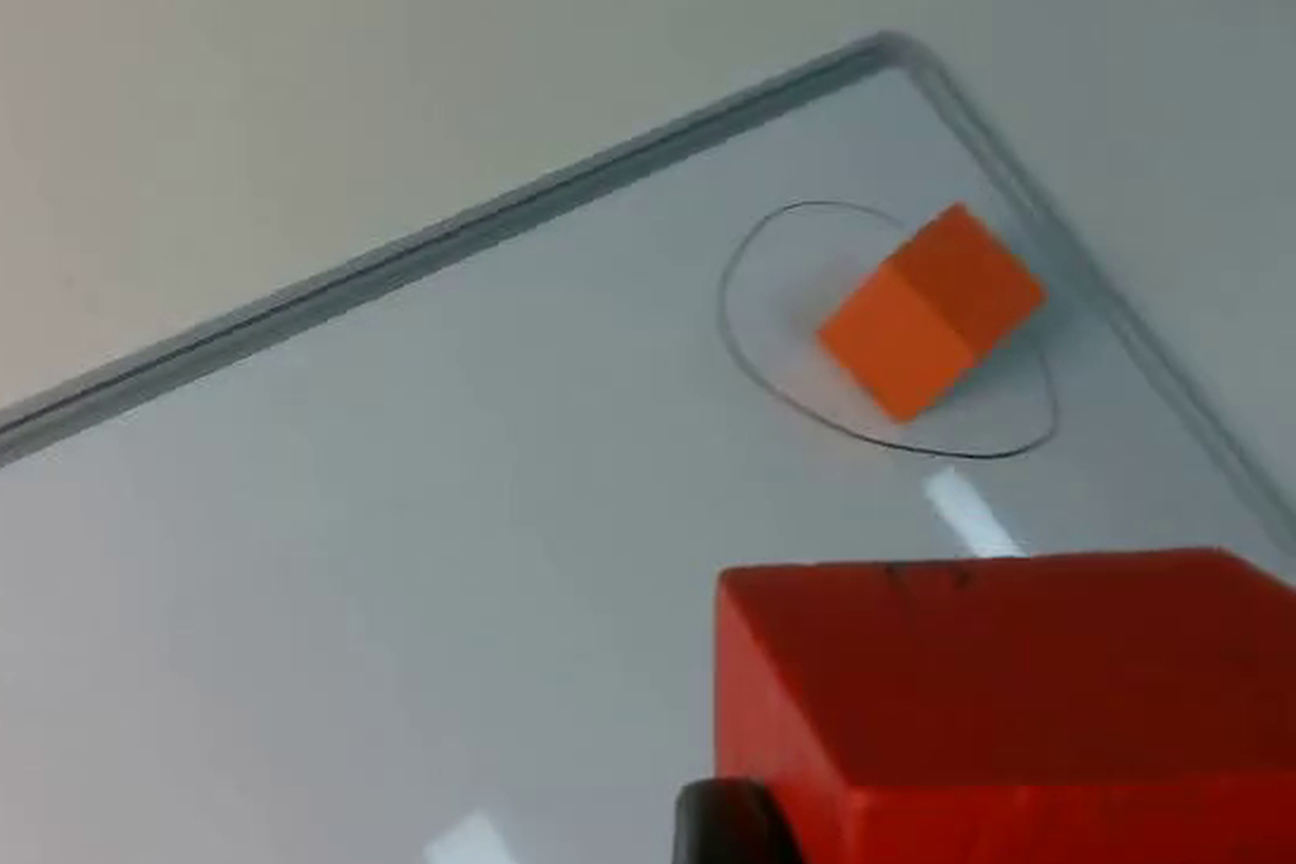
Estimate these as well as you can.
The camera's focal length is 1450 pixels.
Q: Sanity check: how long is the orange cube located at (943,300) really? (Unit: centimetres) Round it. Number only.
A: 7
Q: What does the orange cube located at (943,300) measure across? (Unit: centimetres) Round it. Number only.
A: 5
